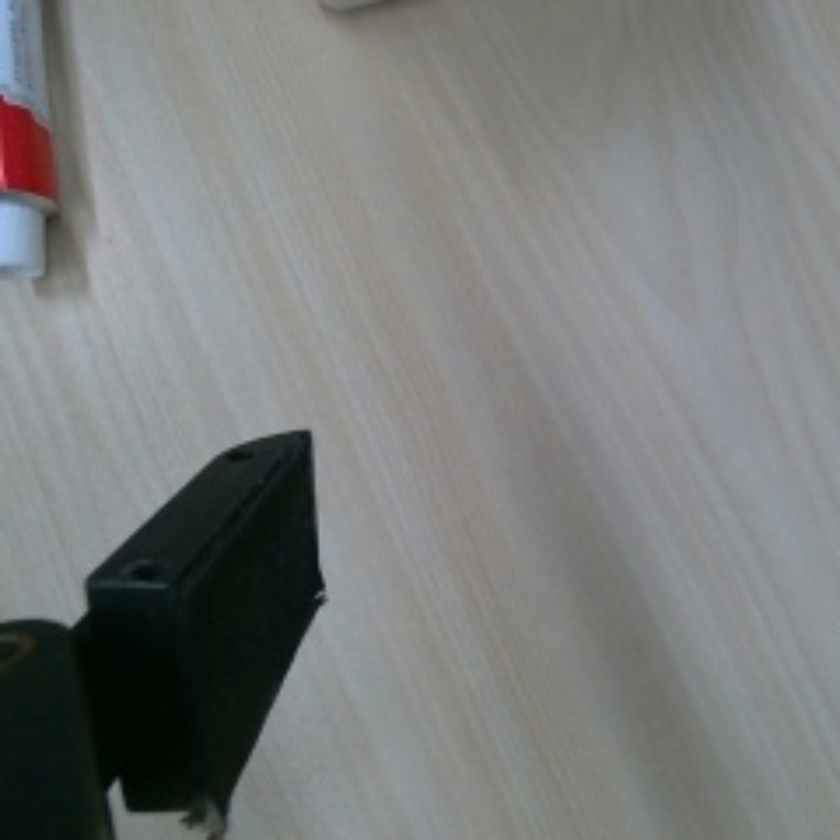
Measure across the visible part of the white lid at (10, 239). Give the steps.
Physical size ≈ 1.9 cm
Endpoints: (10, 201), (10, 278)
Size in pixels = 278 - 201 = 77 px
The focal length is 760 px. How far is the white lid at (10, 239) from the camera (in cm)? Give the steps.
Depth = focal length · physical size / size in pixels = 760 · 1.9 / 77 = 18.8 cm
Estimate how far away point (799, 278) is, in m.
0.224
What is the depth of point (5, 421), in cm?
20.5
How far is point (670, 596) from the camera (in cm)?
21.6
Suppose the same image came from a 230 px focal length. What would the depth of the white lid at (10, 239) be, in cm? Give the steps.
Depth = focal length · physical size / size in pixels = 230 · 1.9 / 77 = 5.7 cm
